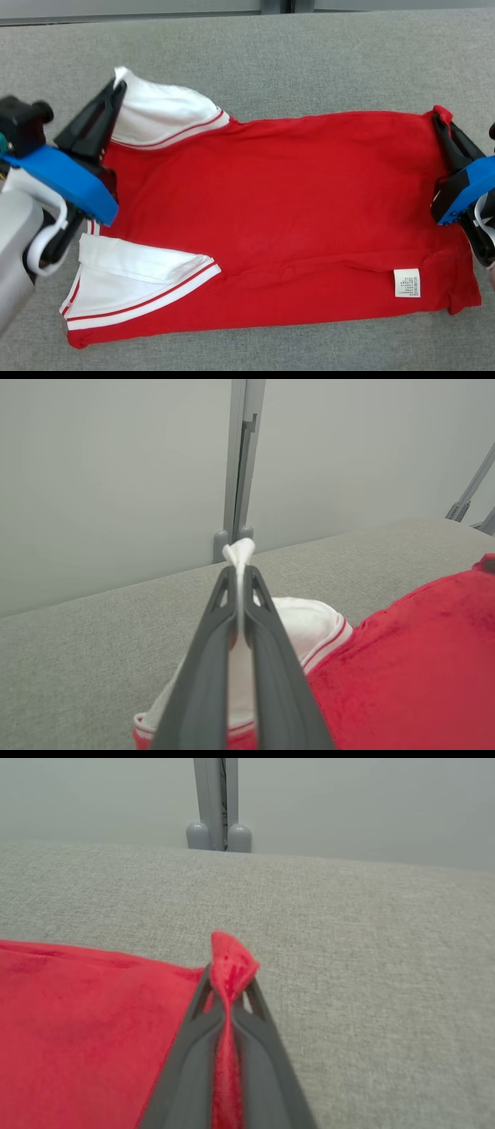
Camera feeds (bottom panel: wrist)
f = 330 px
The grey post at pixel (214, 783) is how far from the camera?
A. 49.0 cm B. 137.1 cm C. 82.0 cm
A. 49.0 cm

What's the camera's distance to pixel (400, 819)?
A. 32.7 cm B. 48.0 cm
B. 48.0 cm

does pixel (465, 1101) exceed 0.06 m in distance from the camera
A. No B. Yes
B. Yes

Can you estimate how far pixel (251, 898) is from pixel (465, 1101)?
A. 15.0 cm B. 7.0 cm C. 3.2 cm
A. 15.0 cm

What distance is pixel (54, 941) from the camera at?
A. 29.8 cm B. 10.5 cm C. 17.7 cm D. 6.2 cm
C. 17.7 cm

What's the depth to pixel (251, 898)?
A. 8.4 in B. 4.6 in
A. 8.4 in

